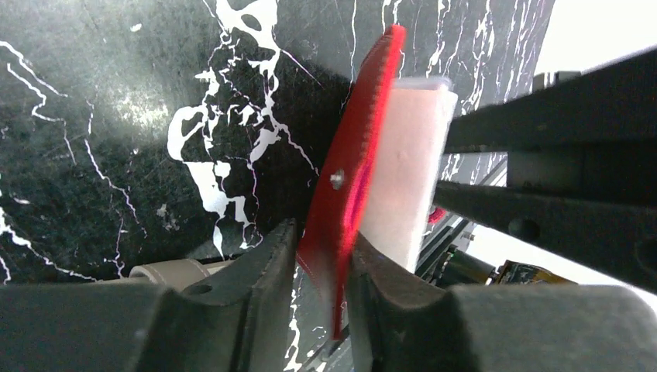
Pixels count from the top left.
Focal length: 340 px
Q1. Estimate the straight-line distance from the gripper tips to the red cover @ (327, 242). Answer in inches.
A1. 0.9 inches

